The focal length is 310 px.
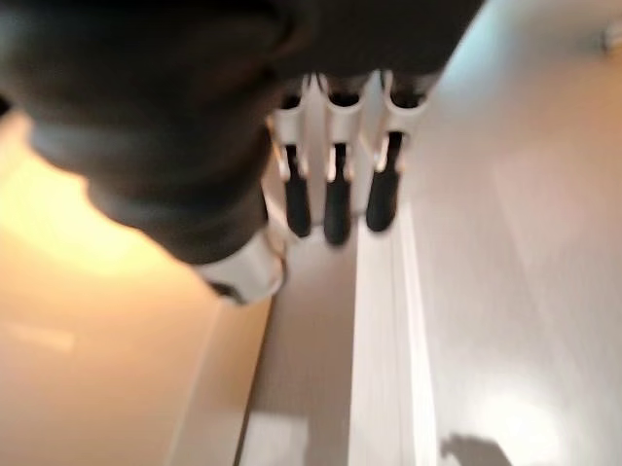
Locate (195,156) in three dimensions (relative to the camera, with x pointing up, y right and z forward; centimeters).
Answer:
(2.1, -3.2, 8.5)

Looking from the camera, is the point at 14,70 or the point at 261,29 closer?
the point at 261,29

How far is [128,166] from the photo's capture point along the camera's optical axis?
3.31 inches

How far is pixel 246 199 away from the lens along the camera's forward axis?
0.462 ft

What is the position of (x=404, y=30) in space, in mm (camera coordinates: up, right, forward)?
(38, 17, 60)

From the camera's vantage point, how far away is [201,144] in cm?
8.3

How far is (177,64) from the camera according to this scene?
2.48 inches

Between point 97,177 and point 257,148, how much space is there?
0.186 feet

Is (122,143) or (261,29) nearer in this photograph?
(261,29)

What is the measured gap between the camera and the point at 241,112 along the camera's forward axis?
8.1 centimetres

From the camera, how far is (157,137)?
7.7 cm

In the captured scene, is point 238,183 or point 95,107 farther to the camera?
point 238,183

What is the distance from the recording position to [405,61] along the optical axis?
0.07 metres

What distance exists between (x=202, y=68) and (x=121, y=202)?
0.05 metres

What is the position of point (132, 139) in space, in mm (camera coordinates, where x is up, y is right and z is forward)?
(23, -44, 76)

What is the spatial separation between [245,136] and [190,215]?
34 millimetres

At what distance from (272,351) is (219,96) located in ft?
3.15

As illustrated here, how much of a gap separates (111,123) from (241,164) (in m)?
0.04

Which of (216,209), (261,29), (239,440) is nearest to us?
(261,29)

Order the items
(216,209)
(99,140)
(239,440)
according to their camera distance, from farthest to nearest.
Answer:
1. (239,440)
2. (216,209)
3. (99,140)

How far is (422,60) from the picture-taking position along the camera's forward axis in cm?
6.7

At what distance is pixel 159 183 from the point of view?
0.09 m
